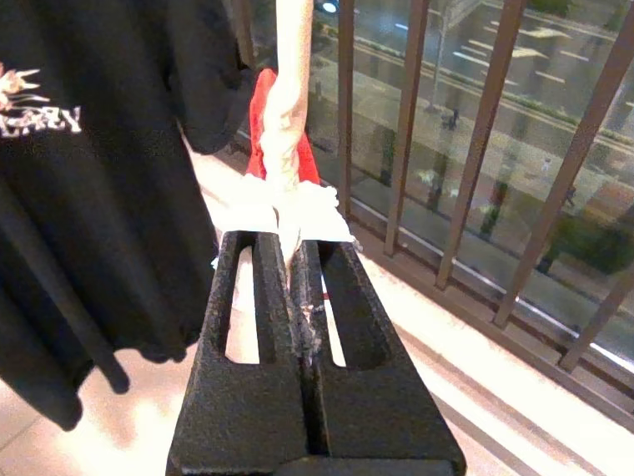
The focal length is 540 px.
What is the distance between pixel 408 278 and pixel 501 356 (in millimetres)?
230

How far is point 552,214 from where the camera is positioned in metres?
0.866

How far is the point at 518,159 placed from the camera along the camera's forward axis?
84.4 cm

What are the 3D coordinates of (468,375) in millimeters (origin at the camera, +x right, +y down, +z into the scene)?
(277, 255, 1062)

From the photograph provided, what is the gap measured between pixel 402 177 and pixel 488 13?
0.382 m

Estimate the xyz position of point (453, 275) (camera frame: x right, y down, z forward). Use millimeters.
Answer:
(267, 73, 1126)

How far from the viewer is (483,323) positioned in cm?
108.9

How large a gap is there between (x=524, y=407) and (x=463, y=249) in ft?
0.963

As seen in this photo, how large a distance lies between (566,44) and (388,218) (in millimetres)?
521

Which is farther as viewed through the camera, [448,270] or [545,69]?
[448,270]

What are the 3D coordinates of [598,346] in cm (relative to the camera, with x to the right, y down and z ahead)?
(47.1, 18.3, 99.3)

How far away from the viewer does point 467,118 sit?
847mm

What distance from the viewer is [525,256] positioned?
36.69 inches

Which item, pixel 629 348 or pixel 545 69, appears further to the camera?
pixel 629 348

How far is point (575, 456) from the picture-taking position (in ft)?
3.183

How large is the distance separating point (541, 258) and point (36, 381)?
807mm

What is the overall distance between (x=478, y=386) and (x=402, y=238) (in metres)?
0.321

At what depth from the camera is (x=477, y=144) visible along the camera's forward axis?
2.839ft

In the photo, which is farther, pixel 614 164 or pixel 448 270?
pixel 448 270

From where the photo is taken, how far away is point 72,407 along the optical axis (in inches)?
29.58

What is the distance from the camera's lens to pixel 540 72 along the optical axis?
0.721 metres
